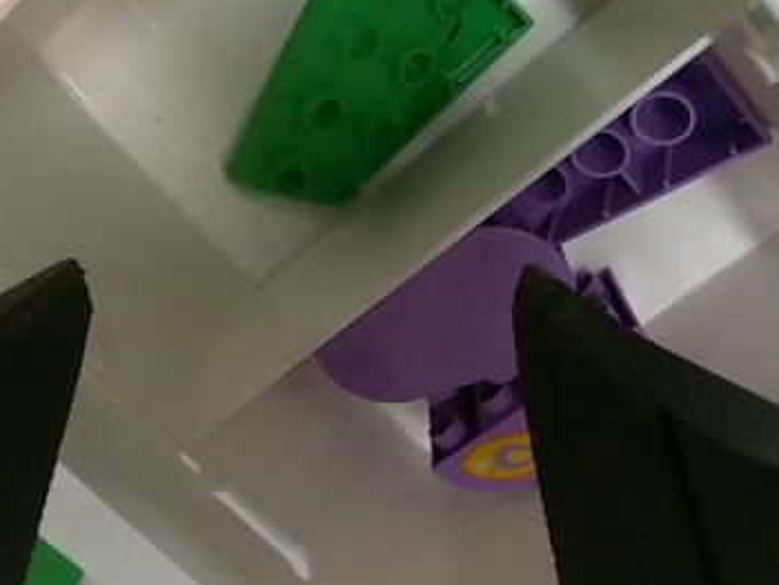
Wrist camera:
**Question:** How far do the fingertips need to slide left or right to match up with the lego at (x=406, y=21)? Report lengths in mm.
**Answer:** Approximately 22 mm to the right.

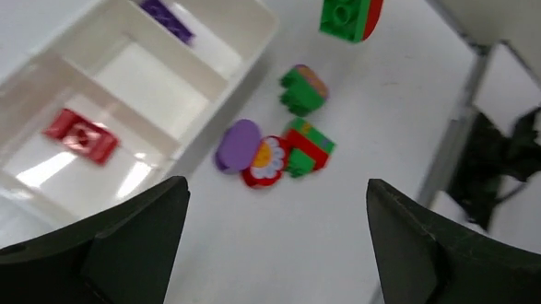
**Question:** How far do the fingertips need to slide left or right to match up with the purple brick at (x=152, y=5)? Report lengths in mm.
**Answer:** Approximately 150 mm to the left.

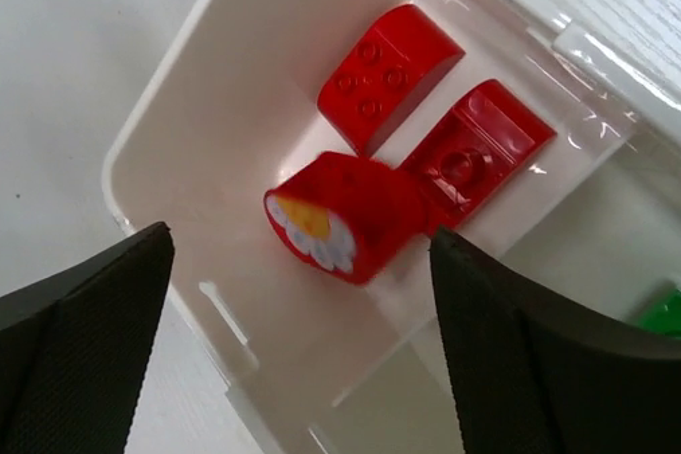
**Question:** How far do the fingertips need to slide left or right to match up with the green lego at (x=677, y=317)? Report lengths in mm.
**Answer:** Approximately 120 mm to the right.

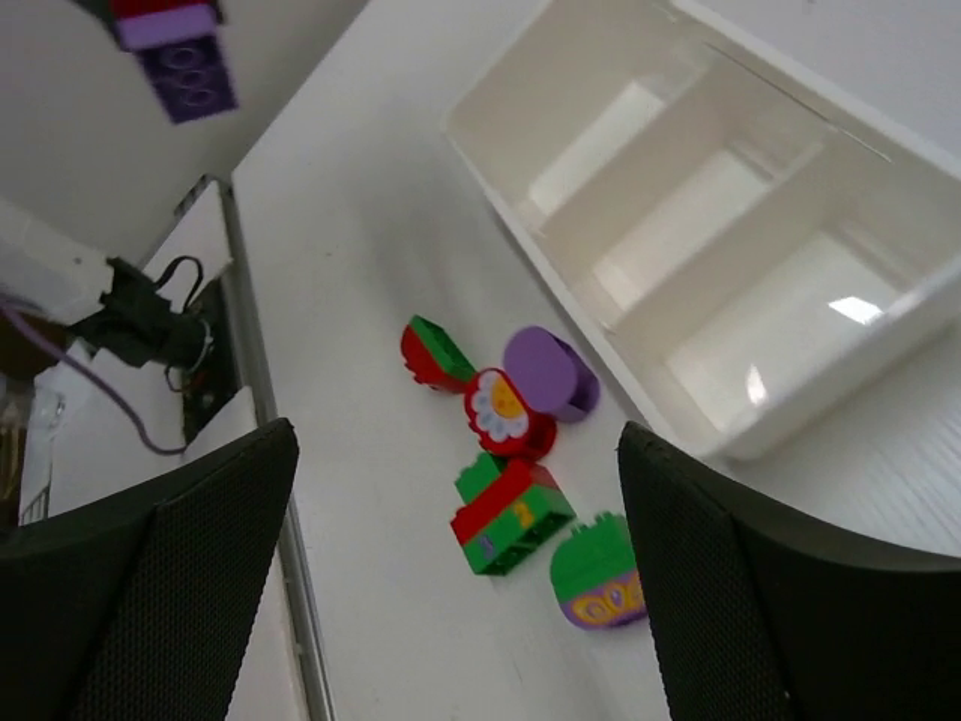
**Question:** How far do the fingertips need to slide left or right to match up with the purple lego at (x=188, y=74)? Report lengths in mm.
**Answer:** Approximately 112 mm to the left.

